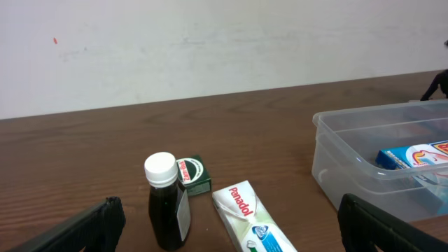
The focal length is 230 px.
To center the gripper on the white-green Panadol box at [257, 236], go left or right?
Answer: Right.
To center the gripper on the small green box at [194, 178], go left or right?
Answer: Left.
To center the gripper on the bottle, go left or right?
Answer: Left.
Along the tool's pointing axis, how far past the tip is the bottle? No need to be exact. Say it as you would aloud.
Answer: Nine centimetres.
